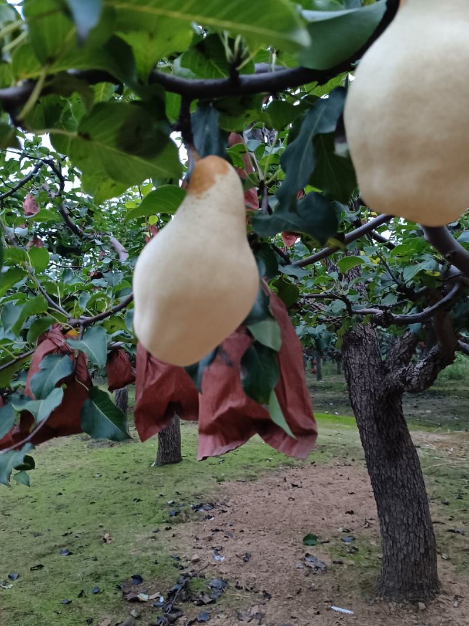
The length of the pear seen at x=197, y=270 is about 0.123 meters.
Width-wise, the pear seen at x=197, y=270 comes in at 0.071 meters.
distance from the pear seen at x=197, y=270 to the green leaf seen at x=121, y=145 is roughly 0.109 meters
